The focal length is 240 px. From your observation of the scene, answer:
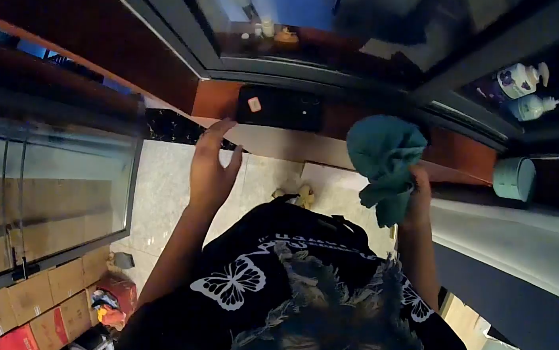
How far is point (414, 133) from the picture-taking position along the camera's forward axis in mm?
309

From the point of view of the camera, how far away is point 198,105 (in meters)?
0.465

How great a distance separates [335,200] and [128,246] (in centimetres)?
145.4

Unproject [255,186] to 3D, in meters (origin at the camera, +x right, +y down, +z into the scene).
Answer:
(-0.141, 0.067, 1.444)

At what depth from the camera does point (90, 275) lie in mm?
1180

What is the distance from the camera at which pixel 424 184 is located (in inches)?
12.22

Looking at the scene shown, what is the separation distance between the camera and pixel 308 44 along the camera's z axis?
453 mm

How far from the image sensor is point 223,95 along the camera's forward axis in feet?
1.510

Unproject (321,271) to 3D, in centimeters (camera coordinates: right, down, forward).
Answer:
(3.9, 8.7, 20.7)

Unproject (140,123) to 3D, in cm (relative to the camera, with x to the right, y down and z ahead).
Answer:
(-91.7, -36.0, 141.5)

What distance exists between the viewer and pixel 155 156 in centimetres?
149.0

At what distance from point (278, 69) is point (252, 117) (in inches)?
4.13

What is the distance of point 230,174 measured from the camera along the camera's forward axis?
38.5cm

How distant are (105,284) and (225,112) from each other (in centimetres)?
162.8

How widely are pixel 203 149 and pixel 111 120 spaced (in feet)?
4.602

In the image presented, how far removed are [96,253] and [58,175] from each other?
662 mm

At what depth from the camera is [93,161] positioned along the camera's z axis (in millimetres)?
1364
